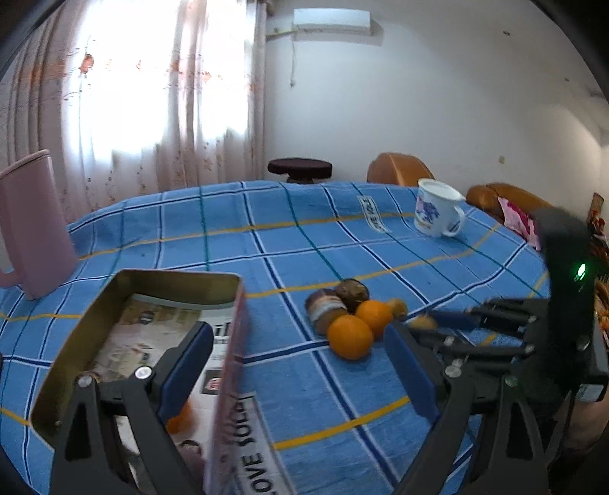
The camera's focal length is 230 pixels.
1. What distance separates the point at (372, 297) from the camera?
a) 0.255 m
b) 0.524 m
c) 1.078 m
a
2. how far between the point at (414, 374) and the point at (372, 297)
a) 0.101 m
b) 0.186 m
c) 0.055 m
b
3. How far is the point at (374, 439) from where the picture was taken?
a) 0.120 m
b) 0.180 m
a
4. Which one is less deep in the scene, the point at (409, 436) or the point at (334, 78)?
a) the point at (409, 436)
b) the point at (334, 78)
a
5. Figure out the depth difference between the point at (217, 80) and the closer point at (414, 374)
a) 2.709 m
b) 1.240 m
b
6. Estimate depth: the point at (186, 428).
a) 0.119 m
b) 0.196 m
a
